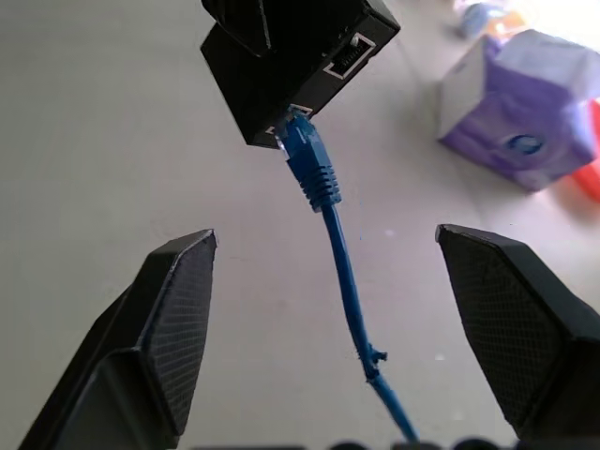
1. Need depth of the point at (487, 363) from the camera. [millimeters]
79
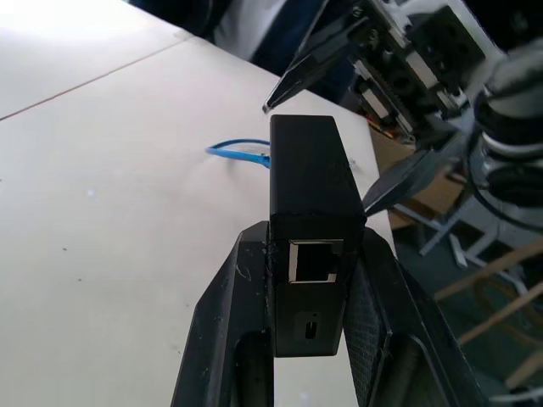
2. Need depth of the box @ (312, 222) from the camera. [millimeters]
72
